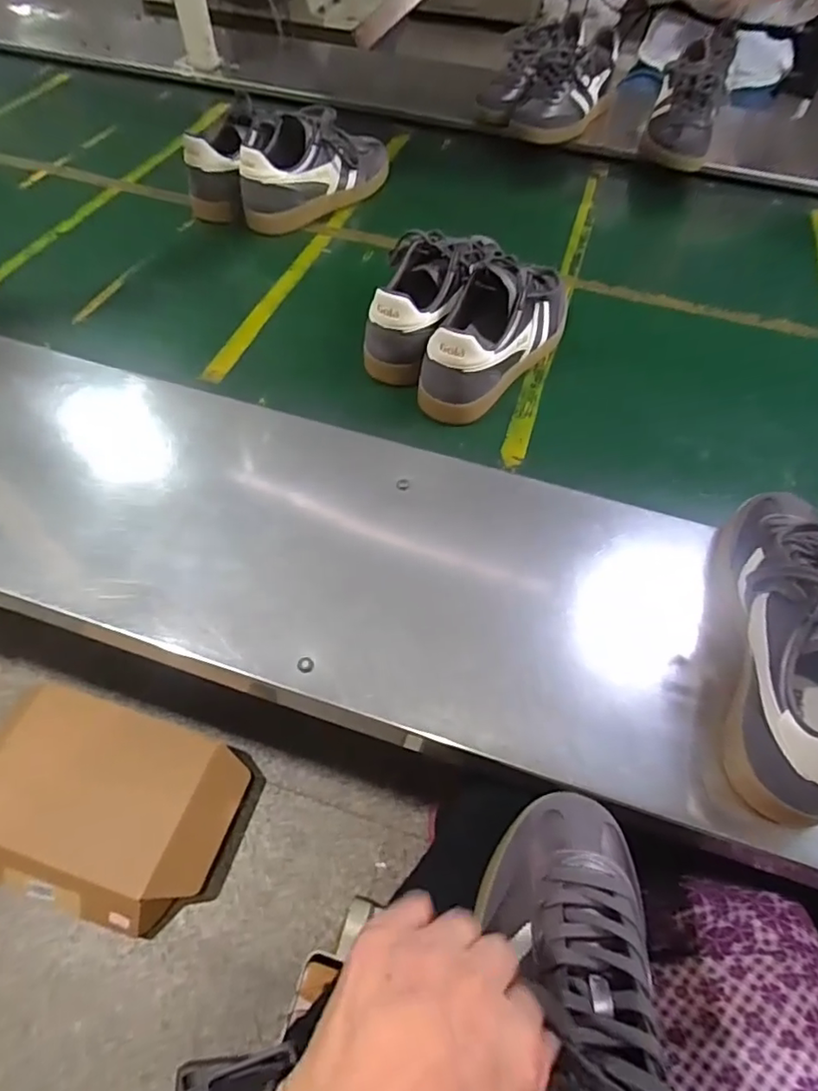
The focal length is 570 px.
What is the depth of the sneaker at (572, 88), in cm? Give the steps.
Edges: (610, 26), (537, 145)
Physical size parallel to the image plane ≈ 23.9 cm
Size in the image = √((610 − 537)² + (145 − 26)²) = 140 px
Distance from the camera = focal length × physical size ÷ size in the image = 570 × 23.9 ÷ 140 = 97.3 cm
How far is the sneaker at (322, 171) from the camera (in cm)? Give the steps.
Edges: (239, 171), (389, 171)
Physical size parallel to the image plane ≈ 22.1 cm
Size in the image = 389 − 239 = 150 px
Distance from the camera = focal length × physical size ÷ size in the image = 570 × 22.1 ÷ 150 = 84.0 cm
